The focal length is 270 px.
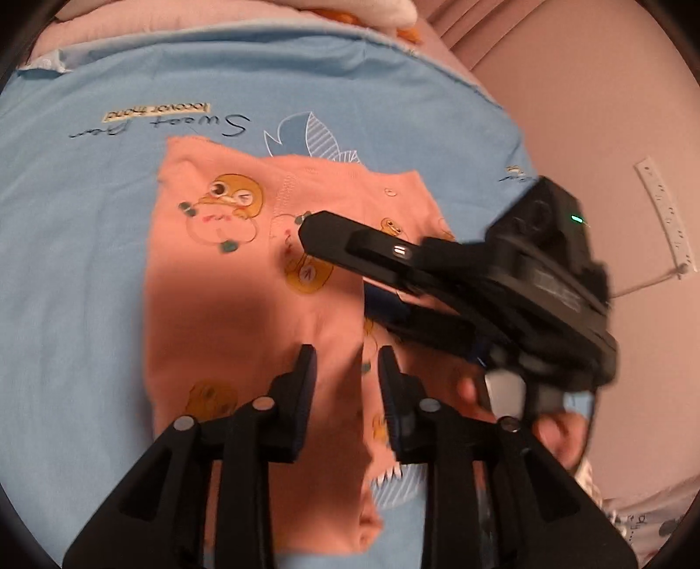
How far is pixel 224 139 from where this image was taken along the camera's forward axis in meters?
0.173

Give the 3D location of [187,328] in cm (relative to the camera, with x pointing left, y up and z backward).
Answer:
(8.0, -2.0, -11.3)

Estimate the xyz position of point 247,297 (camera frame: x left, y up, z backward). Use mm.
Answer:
(52, -5, -128)

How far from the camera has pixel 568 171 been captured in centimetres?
68.5

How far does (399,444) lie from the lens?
67mm

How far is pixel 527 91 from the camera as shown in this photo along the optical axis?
72.9cm

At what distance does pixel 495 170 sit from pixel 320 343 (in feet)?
1.474

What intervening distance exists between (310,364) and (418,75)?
1.338ft

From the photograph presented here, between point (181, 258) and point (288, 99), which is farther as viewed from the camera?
point (288, 99)

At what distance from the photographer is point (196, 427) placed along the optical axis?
0.063m

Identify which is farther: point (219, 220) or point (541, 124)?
point (541, 124)

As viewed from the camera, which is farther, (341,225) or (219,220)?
(219,220)

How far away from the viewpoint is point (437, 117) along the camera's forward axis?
12.92 inches

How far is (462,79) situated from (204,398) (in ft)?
1.923

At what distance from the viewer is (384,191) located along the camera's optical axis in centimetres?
21.4

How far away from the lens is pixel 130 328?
0.106 metres

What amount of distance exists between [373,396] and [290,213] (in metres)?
0.120

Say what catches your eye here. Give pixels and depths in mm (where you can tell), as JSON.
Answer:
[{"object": "blue sheet", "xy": [78, 244]}, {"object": "pink wall", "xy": [590, 109]}, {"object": "small orange garment", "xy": [245, 280], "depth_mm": 131}, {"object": "white power strip", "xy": [665, 210]}]
